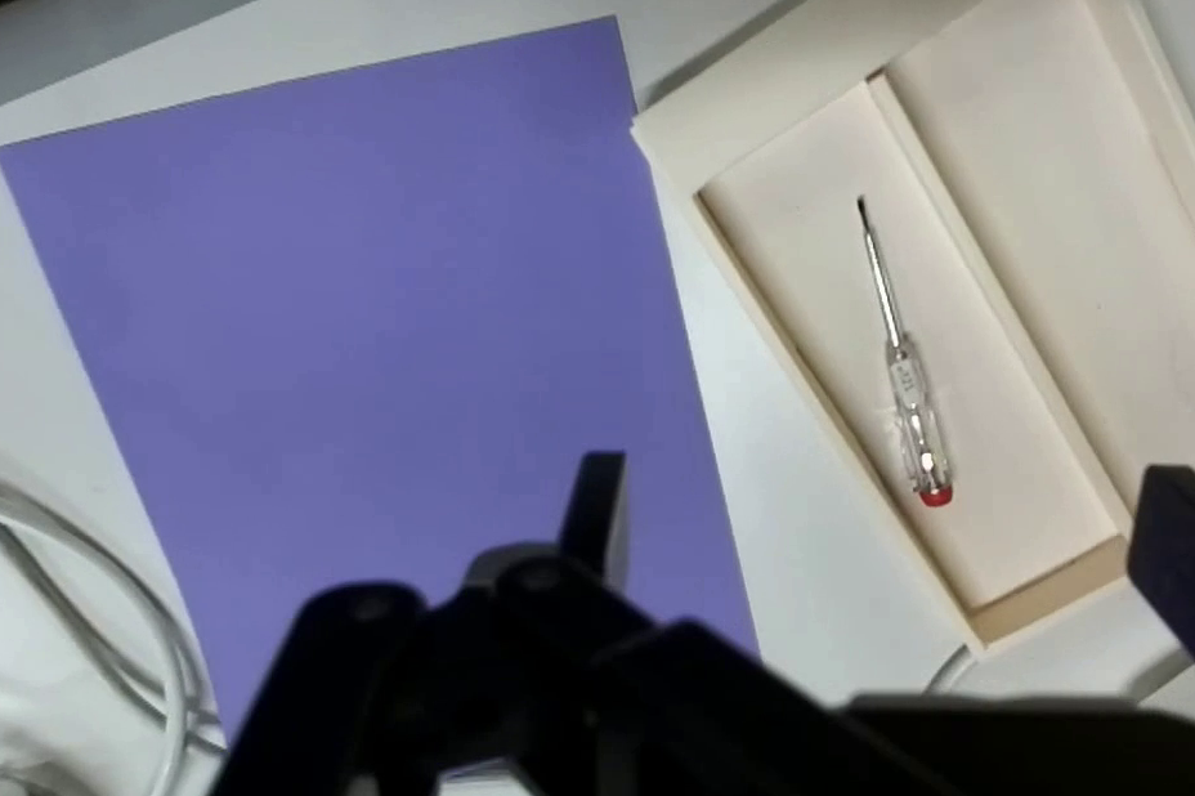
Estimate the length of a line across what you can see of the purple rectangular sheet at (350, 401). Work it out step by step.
Actual size: about 25.7 cm
Endpoints: (123, 453), (682, 327)
Apparent size = sqrt((682 - 123)^2 + (453 - 327)^2) = 573 px
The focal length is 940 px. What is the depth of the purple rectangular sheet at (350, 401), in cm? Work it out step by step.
Distance = focal length * actual size / apparent size = 940 * 25.7 / 573 = 42.2 cm
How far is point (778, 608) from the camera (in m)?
0.455
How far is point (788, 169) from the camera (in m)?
0.389
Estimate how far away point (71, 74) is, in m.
0.376
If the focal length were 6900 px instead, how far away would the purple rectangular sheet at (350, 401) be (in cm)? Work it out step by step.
Distance = focal length * actual size / apparent size = 6900 * 25.7 / 573 = 309.5 cm
